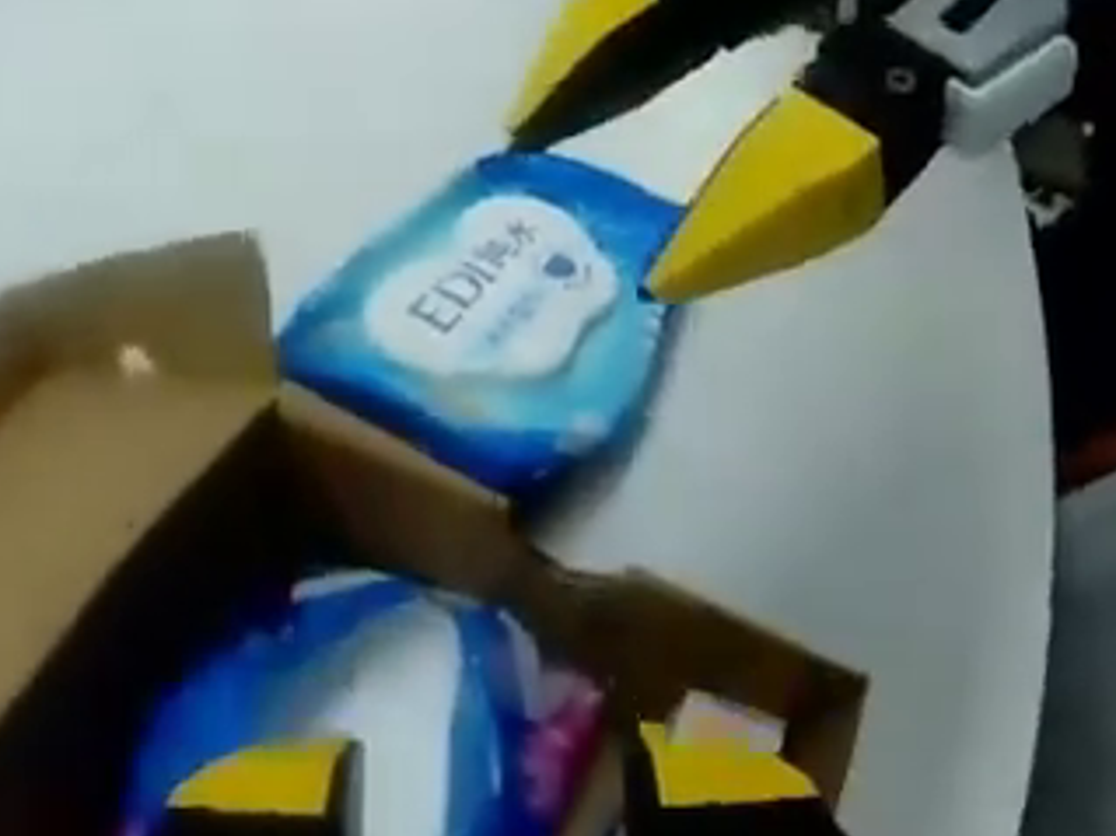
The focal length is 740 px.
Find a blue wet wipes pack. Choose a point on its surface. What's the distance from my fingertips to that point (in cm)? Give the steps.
Where the fingertips would meet: pixel (480, 695), depth: about 12.4 cm
Blue wet wipes pack: pixel (488, 330), depth: about 26.1 cm
Forward = object depth - fingertip depth = 26.1 - 12.4 = 13.7 cm
Right of the fingertips: about 0.0 cm
Down from the fingertips: about -7.9 cm
Distance = sqrt(forward^2 + right^2 + down^2) = sqrt(13.7^2 + 0.0^2 + (-7.9)^2) = 15.8 cm
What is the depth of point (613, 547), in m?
0.255
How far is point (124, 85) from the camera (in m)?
0.421
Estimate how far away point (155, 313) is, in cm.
19.6
